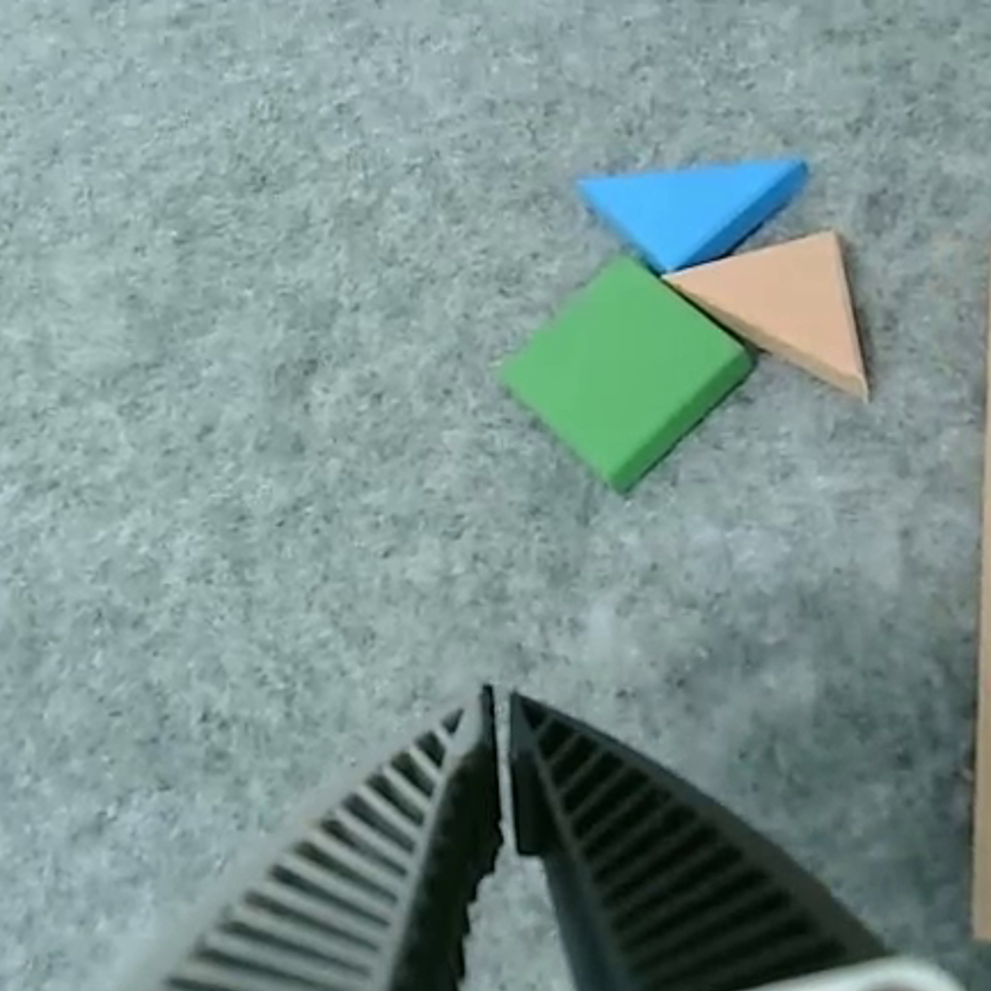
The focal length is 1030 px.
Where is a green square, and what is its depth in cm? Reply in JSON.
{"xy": [628, 365], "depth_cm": 19.5}
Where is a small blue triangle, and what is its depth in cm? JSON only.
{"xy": [690, 216], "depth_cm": 20.3}
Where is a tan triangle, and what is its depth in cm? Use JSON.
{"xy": [781, 296], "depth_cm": 19.0}
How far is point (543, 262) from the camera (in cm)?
22.1
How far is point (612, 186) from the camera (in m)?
0.212
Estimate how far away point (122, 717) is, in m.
0.211
